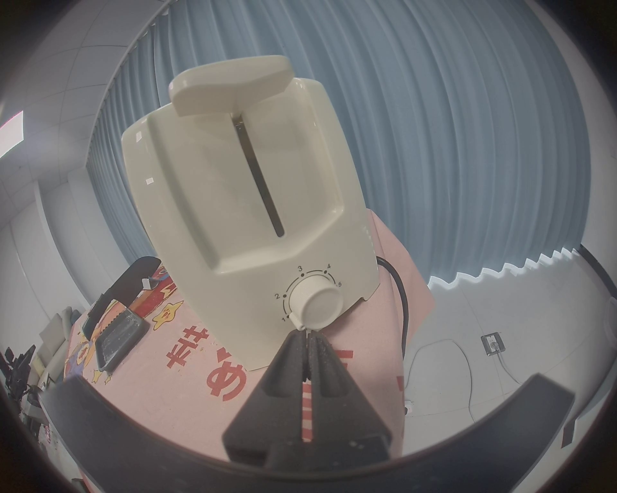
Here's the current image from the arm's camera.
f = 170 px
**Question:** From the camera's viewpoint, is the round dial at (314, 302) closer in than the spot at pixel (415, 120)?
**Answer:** Yep

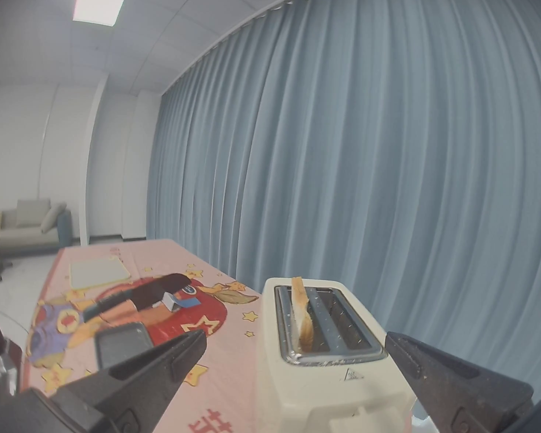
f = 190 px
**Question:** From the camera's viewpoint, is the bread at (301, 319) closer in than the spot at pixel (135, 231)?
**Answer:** Yep

